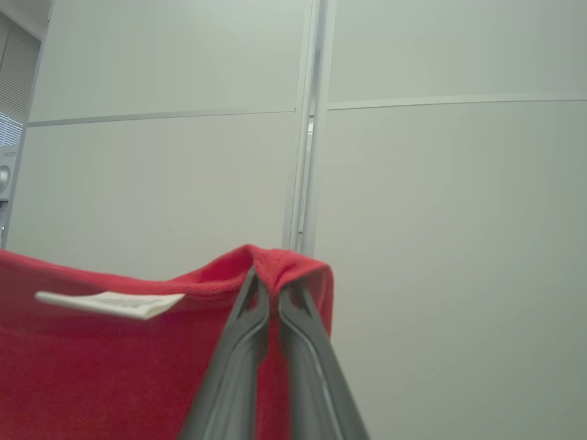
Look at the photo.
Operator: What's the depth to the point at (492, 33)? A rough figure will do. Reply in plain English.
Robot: In camera coordinates, the point at (492, 33) has a depth of 73 cm.
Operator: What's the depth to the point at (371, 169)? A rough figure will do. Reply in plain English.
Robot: In camera coordinates, the point at (371, 169) has a depth of 74 cm.
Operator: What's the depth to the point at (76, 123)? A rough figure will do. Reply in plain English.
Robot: In camera coordinates, the point at (76, 123) has a depth of 100 cm.
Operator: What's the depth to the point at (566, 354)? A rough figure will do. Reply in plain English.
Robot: In camera coordinates, the point at (566, 354) has a depth of 57 cm.
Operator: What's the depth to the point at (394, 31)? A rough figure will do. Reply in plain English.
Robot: In camera coordinates, the point at (394, 31) has a depth of 78 cm.
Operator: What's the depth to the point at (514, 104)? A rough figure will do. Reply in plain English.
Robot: In camera coordinates, the point at (514, 104) has a depth of 69 cm.
